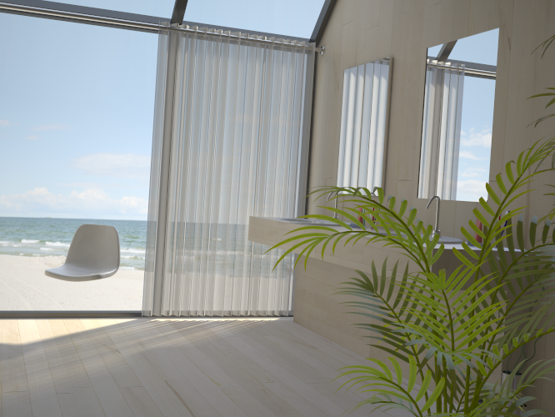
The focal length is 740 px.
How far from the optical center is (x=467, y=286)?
3.19 metres

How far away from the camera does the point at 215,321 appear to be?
5.34m

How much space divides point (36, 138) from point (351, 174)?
11.2 metres

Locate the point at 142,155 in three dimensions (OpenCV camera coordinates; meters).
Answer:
(-2.79, -1.10, 15.28)

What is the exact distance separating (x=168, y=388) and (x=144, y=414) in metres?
0.43

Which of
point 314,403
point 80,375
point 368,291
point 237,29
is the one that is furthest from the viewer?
point 237,29

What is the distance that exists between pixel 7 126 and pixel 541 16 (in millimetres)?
12993

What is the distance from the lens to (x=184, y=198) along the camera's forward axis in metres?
5.26

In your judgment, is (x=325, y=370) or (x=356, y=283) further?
(x=325, y=370)

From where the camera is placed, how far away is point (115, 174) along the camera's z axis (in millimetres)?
15178

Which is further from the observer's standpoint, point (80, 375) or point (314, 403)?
point (80, 375)

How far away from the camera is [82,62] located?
14.9 m

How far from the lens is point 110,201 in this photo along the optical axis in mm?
15178

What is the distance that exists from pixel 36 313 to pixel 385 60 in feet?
9.44

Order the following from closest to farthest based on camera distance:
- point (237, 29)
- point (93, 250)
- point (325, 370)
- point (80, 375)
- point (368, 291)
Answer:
point (368, 291) → point (80, 375) → point (325, 370) → point (93, 250) → point (237, 29)

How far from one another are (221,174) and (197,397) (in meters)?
2.22

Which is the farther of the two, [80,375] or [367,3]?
[367,3]

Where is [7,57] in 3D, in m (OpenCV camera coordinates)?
(-5.31, -2.96, 14.49)

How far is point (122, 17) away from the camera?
203 inches

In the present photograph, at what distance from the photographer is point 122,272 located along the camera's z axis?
15290 millimetres

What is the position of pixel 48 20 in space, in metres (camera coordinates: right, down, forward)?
(-4.57, -3.75, 14.72)

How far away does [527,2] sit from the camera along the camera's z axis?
11.3ft

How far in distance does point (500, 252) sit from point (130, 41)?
14.2m
